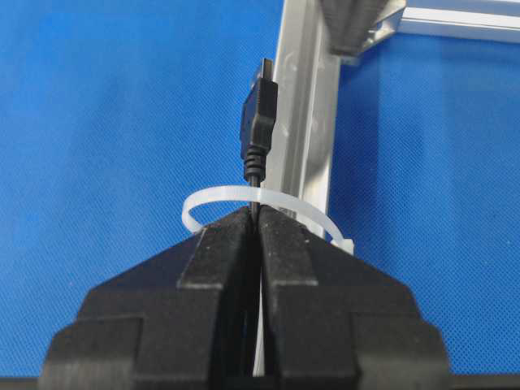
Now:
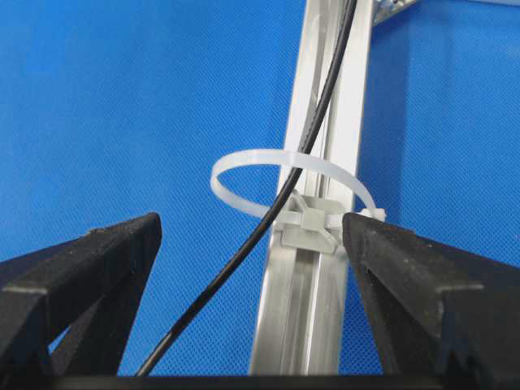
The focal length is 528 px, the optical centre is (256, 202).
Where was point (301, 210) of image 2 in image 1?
hidden
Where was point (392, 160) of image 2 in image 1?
[364, 191]
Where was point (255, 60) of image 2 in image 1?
[231, 97]
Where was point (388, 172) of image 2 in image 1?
[361, 203]
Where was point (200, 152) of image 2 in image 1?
[178, 186]
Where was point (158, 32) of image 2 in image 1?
[138, 71]
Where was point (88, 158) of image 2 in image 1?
[69, 193]
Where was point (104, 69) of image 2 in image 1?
[85, 107]
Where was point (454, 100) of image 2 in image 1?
[423, 132]
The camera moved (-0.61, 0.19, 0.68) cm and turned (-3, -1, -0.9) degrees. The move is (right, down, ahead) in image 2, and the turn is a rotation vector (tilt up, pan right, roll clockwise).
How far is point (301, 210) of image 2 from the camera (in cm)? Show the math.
In image 1: hidden, so can't triangulate
Depth ≈ 18.8 cm
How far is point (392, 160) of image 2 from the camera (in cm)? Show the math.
In image 1: (364, 191)
Lens distortion: small
Corrected for the turn = (364, 191) rotated by (3, 1, 0.9) degrees = (374, 165)
Parallax in x = 374 - 392 = -18 px
Pixels from centre = 374 - 256 = 118 px
Depth = (focal length × move right - pixels from centre × move ahead) / parallax = (528 × (-0.61) - 118 × 0.68) / (-18) = (-322.08 - 80.24) / (-18) = -402.32 / (-18) = 22.4 cm
